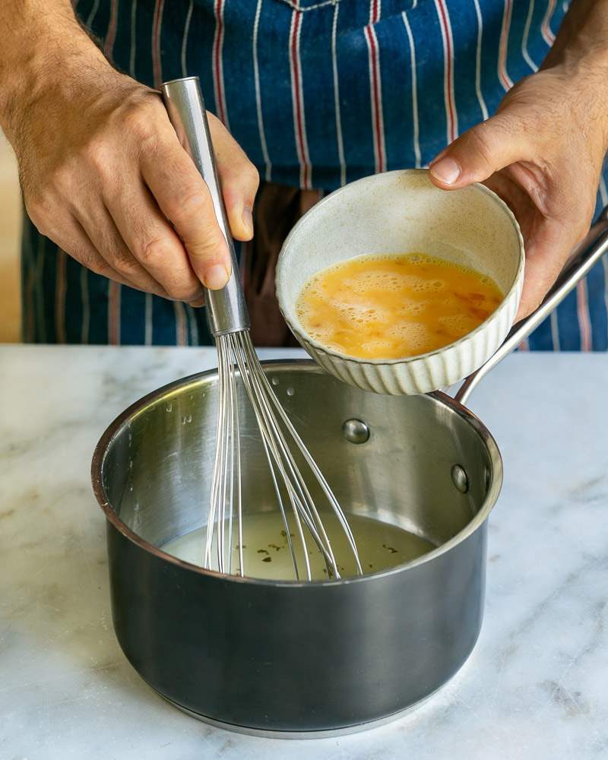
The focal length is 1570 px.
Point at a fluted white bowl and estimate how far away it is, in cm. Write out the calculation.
Pixel: (406, 231)
Edges: (279, 263), (523, 270)
Size in the image = sqrt((523 - 279)**2 + (270 - 263)**2) = 244 px
True size ~ 11.8 cm
Distance = focal length * true size / size in the image = 1570 * 11.8 / 244 = 75.9 cm
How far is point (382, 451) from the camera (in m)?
0.814
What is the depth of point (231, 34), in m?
0.916
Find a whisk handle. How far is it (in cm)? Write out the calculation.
Pixel: (204, 161)
Edges: (182, 79), (234, 330)
Size in the image = sqrt((234 - 182)**2 + (330 - 79)**2) = 256 px
True size ~ 11.7 cm
Distance = focal length * true size / size in the image = 1570 * 11.7 / 256 = 71.8 cm
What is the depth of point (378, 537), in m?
0.812
